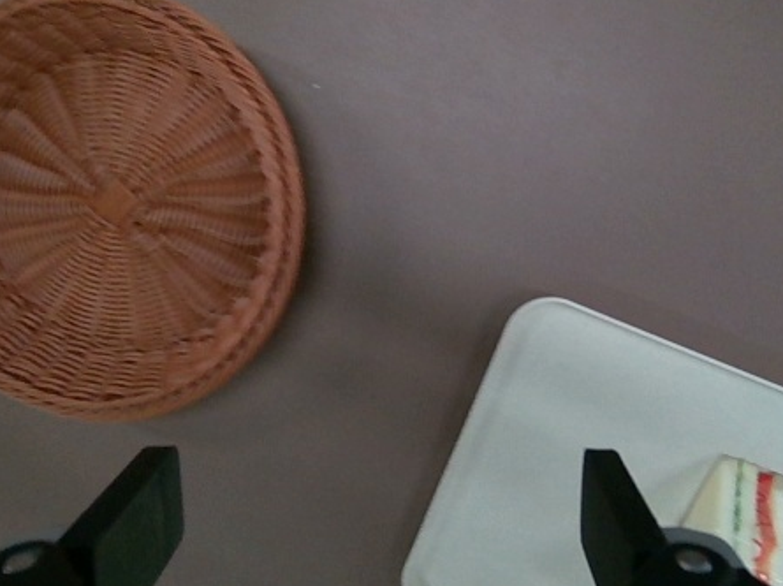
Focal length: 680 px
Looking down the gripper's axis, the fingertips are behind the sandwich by 270 millimetres.
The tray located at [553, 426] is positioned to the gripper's right.
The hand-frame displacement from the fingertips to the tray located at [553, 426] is 98 millimetres to the right, 139 millimetres down and 315 millimetres forward.
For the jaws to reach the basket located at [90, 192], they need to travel 238 millimetres to the left, 29 millimetres up and 341 millimetres forward.
